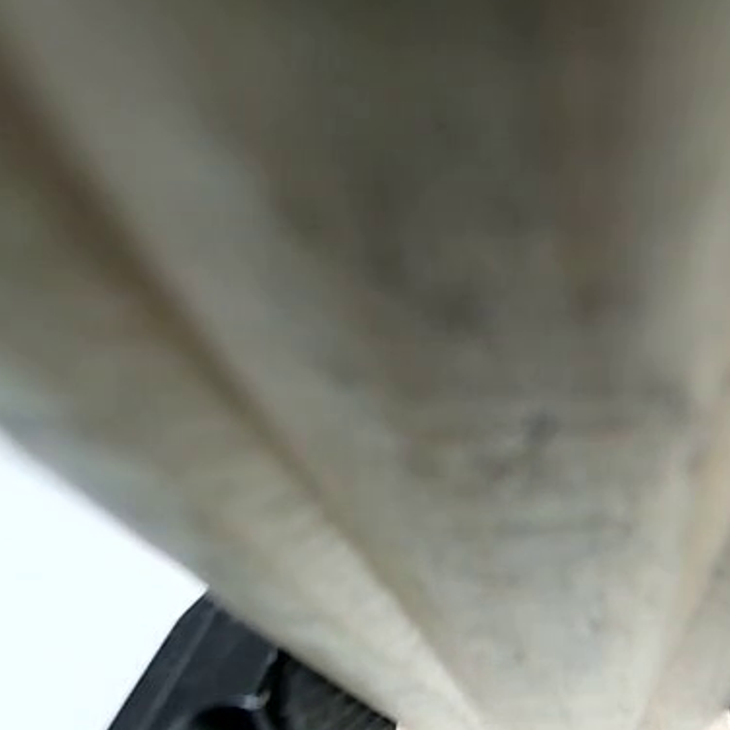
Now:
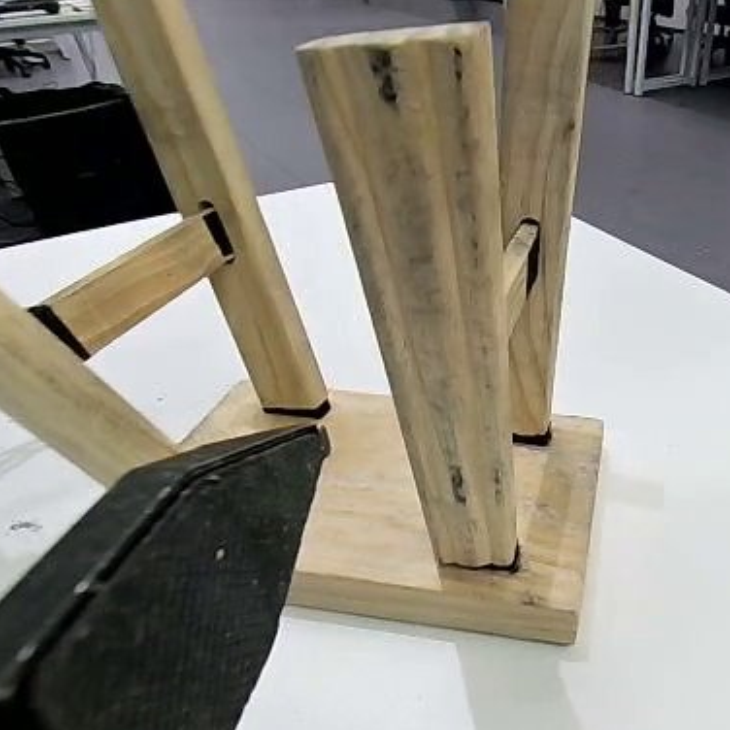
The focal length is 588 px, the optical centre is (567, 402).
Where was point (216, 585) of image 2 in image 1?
on the gripper
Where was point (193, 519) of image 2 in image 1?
on the gripper
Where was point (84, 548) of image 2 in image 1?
on the gripper
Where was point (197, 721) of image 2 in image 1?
on the gripper
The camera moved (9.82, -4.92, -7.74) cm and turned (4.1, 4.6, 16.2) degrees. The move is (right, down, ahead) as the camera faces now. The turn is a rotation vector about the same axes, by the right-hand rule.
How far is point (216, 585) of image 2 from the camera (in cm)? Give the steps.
In image 1: it moves with the camera, so can't triangulate
Depth ≈ 7.0 cm
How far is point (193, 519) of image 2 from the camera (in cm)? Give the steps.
In image 1: it moves with the camera, so can't triangulate
Depth ≈ 6.6 cm
